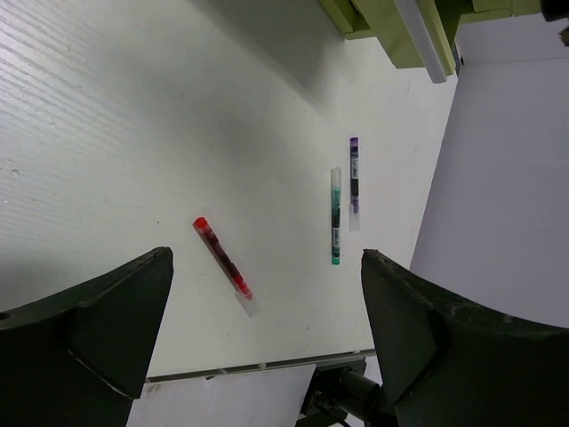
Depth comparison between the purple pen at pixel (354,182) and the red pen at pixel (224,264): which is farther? Given the purple pen at pixel (354,182) and the red pen at pixel (224,264), the farther one from the lens is the purple pen.
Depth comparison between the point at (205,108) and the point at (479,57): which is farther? Given the point at (205,108) and the point at (479,57), the farther one from the lens is the point at (479,57).
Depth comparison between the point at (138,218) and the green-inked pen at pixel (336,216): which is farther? Given the point at (138,218) and the green-inked pen at pixel (336,216), the farther one from the lens is the green-inked pen at pixel (336,216).
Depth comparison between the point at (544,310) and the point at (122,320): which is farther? Given the point at (544,310) and the point at (122,320), the farther one from the lens is the point at (544,310).
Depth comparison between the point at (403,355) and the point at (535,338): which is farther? Given the point at (403,355) and the point at (535,338), the farther one from the lens is the point at (403,355).
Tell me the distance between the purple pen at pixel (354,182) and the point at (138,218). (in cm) The purple pen at pixel (354,182) and the point at (138,218) are 32.9 cm apart.
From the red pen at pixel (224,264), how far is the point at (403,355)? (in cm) The distance from the red pen at pixel (224,264) to the point at (403,355) is 25.0 cm.
